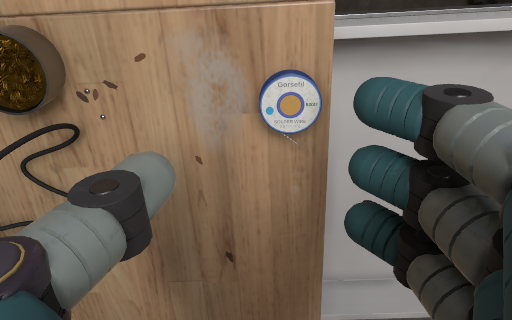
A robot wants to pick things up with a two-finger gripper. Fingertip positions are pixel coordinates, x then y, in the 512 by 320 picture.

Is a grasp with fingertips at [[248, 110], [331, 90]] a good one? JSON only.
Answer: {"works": true}

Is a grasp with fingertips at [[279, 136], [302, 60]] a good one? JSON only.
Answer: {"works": true}

